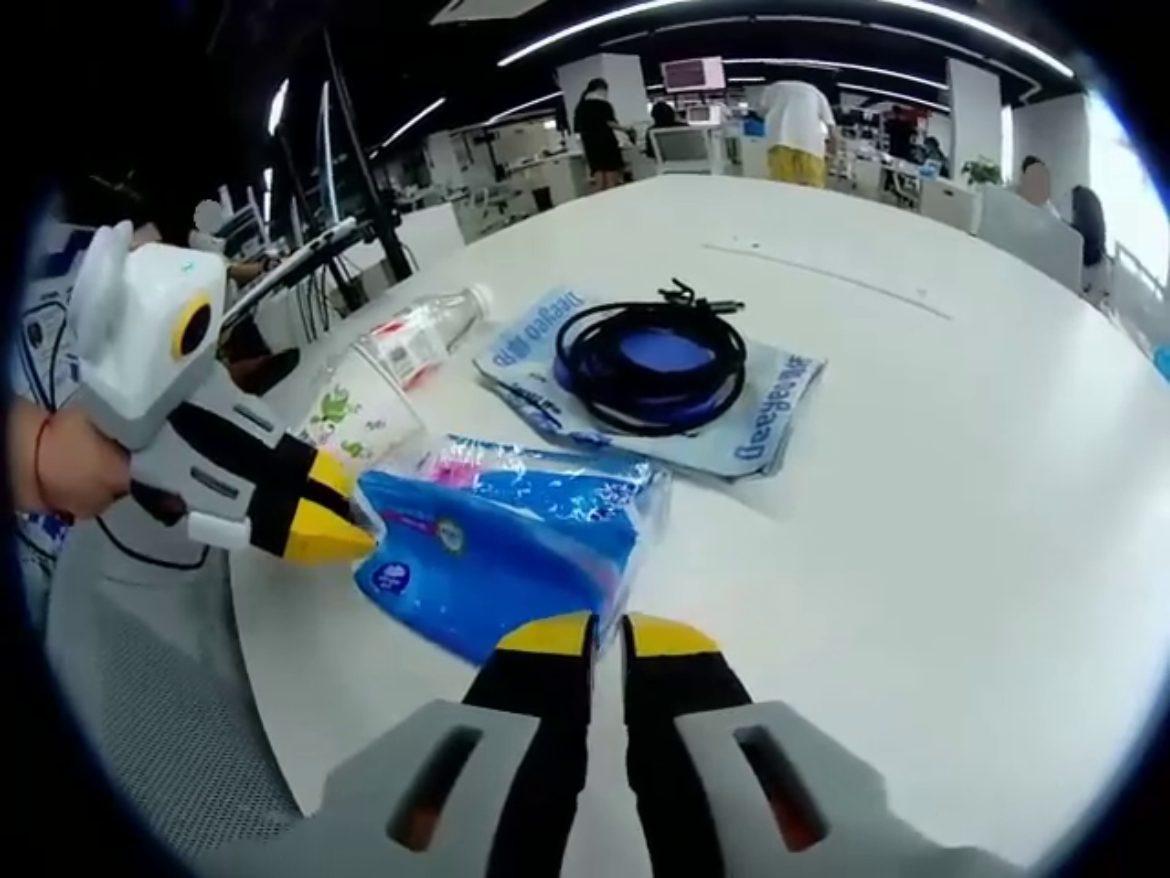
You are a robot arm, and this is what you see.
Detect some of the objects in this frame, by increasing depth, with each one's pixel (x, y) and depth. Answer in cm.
- white paper cup: [359, 412]; 19.6 cm
- coiled black cable: [622, 394]; 20.6 cm
- clear plastic bottle: [423, 335]; 27.2 cm
- gray office chair: [690, 149]; 214.6 cm

